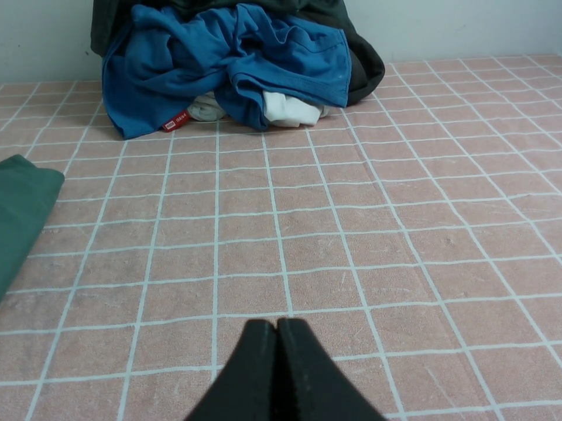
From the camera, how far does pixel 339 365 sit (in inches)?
12.08

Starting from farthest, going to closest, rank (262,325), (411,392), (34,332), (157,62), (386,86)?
(386,86) > (157,62) > (34,332) > (411,392) > (262,325)

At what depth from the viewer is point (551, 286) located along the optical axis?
14.56 inches

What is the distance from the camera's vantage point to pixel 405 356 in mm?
314

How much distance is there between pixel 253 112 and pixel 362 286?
0.886ft

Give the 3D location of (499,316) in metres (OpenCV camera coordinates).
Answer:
(0.139, 0.068, 0.345)

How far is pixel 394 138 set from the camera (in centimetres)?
56.4

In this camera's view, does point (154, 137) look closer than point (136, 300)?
No

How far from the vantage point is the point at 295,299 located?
1.158ft

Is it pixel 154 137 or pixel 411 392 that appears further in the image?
pixel 154 137

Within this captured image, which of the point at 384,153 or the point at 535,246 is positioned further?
the point at 384,153

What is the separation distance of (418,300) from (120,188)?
277 mm

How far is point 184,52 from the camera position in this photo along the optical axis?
1.770 ft

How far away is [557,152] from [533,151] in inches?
0.87

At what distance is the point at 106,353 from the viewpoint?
0.313m

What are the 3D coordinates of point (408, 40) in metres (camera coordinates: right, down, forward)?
(0.181, -0.241, 0.769)

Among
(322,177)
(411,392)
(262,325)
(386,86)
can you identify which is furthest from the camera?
(386,86)

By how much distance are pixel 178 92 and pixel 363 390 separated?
38.5cm

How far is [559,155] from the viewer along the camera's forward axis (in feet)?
1.749

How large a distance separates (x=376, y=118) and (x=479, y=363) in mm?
356

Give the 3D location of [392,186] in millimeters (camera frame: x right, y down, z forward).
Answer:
(100, -22, 480)

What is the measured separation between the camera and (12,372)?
300 millimetres

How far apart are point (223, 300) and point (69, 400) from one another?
4.37 inches
